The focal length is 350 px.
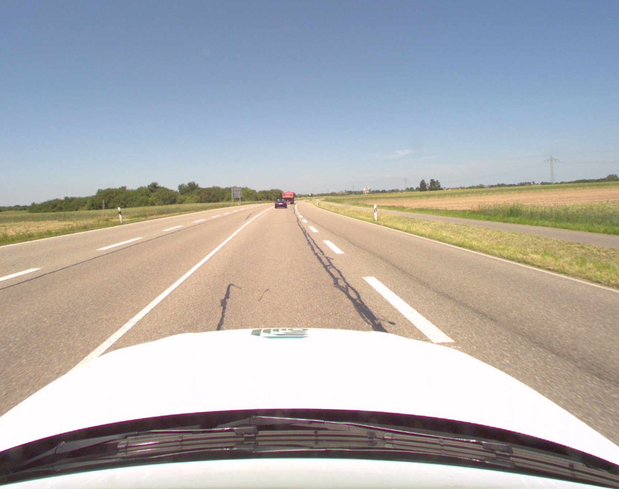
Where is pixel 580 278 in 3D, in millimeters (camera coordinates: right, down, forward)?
(4917, 565, 7162)

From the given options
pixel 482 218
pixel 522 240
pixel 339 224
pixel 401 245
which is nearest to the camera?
pixel 401 245

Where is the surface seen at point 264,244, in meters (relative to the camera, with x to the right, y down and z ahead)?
(-1.53, -0.02, 11.63)

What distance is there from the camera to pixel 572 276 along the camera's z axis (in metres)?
7.25

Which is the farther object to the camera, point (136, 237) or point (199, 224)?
point (199, 224)

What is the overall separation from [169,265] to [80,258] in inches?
114

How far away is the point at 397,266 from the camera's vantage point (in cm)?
795

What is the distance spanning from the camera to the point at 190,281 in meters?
6.48

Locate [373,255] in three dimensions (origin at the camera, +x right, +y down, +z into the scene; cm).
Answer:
(160, 25, 946)

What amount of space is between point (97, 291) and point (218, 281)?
2.03 metres

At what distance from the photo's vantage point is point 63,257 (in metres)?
9.01

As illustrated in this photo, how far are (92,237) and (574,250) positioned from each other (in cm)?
1650

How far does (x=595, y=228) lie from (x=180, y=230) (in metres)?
17.3

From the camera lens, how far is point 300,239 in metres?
13.0

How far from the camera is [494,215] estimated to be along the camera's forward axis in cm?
2238

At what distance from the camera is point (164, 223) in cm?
2135

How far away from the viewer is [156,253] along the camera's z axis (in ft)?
32.0

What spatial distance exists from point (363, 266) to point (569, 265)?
4.32m

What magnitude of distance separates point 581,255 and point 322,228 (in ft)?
33.0

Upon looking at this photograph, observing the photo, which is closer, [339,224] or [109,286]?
[109,286]

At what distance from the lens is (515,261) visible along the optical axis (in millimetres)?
8745

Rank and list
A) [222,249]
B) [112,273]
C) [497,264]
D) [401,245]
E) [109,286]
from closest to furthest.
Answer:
1. [109,286]
2. [112,273]
3. [497,264]
4. [222,249]
5. [401,245]

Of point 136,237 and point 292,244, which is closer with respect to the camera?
point 292,244
